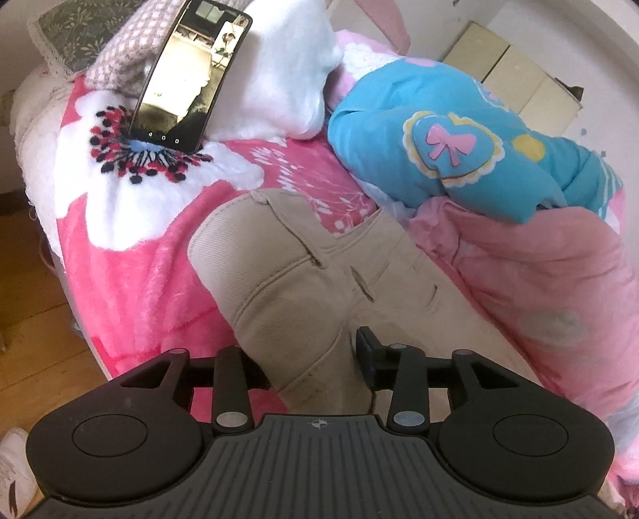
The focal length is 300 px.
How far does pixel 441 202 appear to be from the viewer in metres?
0.390

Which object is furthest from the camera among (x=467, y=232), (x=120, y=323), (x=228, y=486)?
(x=467, y=232)

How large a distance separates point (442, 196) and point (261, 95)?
0.275 metres

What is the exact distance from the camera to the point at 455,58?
5.282 ft

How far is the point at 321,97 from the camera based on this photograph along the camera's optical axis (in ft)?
1.453

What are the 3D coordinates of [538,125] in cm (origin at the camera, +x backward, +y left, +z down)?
(-149.4, -148.9, -92.5)

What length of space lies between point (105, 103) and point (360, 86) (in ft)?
1.445

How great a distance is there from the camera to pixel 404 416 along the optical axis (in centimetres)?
6.3

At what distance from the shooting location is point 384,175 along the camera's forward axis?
41.9cm

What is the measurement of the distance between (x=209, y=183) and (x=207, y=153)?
63 millimetres

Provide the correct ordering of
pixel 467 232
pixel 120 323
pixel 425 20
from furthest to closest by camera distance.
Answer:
pixel 425 20 > pixel 467 232 > pixel 120 323

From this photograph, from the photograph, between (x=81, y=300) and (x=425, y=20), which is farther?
(x=425, y=20)

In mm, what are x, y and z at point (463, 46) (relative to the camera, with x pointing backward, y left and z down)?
(-1534, -1003, -1519)

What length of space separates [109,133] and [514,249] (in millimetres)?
487

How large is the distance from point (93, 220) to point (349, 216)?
26.8 cm

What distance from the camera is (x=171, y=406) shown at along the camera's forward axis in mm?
62

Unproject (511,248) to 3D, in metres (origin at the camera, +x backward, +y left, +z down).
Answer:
(-0.353, -0.262, -0.017)

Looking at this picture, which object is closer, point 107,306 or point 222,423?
point 222,423

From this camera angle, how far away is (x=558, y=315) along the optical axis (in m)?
0.328

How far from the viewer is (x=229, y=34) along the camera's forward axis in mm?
222

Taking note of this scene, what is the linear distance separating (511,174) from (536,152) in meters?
0.124

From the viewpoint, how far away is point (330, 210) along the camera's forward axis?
0.336 metres

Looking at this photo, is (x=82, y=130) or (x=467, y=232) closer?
(x=82, y=130)
